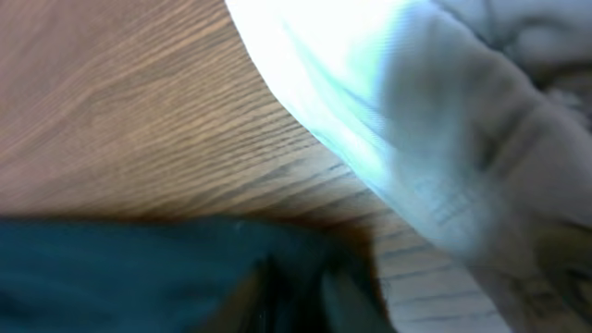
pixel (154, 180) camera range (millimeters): 209
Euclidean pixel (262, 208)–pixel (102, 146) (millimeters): 149
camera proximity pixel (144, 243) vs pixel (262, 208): pixel (262, 208)
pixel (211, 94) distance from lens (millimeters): 185
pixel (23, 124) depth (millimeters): 280
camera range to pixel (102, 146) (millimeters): 232
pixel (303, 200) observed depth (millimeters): 161
